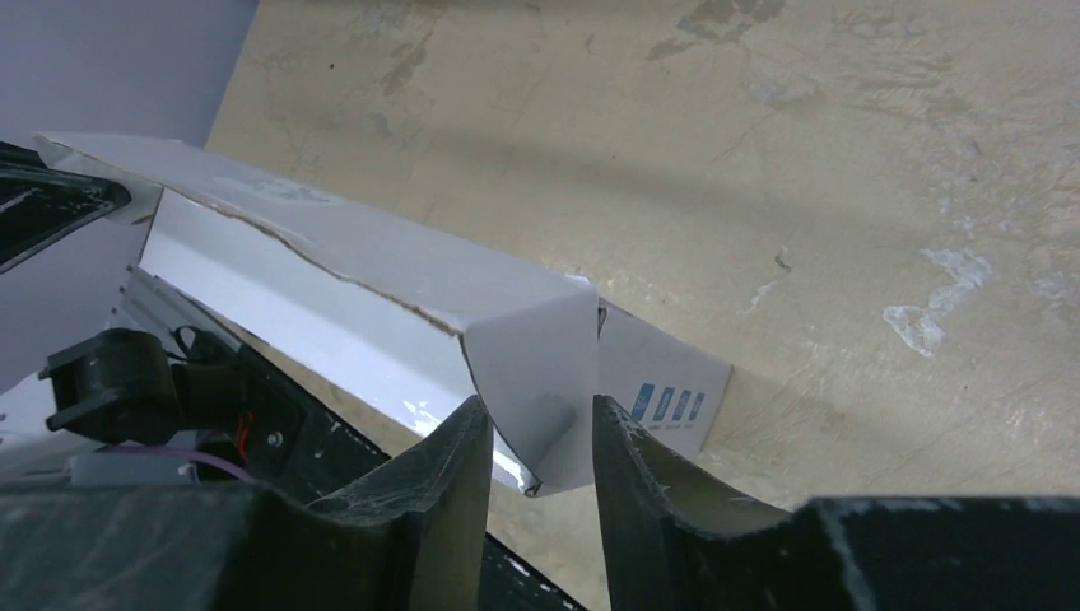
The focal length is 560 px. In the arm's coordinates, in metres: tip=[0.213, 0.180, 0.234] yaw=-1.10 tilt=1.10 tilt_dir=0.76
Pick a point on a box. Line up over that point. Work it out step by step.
Box: at (410, 292)
Where the gripper would land: (543, 410)
Gap right in the image ≈ -0.027 m
Gap up in the image ≈ 0.031 m
Image right, in the arm's axes = (cos(yaw), sin(yaw)) = (cos(-1.10), sin(-1.10)) = (0.454, -0.891)
Image up, in the arm's axes = (-sin(yaw), cos(yaw)) = (0.891, 0.454)
Move = gap right × image right + gap up × image up = -0.027 × (0.454, -0.891) + 0.031 × (0.891, 0.454) = (0.015, 0.038) m
New position = tip + move = (0.213, 0.180) + (0.015, 0.038) = (0.228, 0.218) m
Length of the move = √(0.015² + 0.038²) = 0.041 m
Already lined up (within 0.02 m)? 0.041 ≥ 0.02, so no
